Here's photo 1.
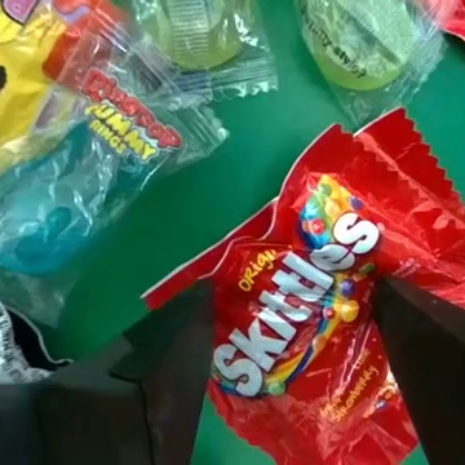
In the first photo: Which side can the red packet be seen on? Right
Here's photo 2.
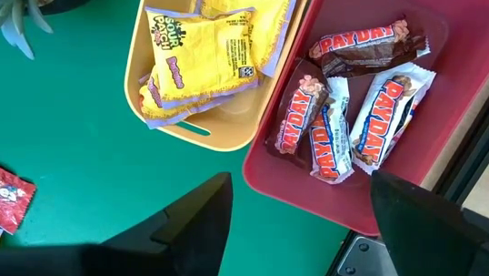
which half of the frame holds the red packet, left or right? Left
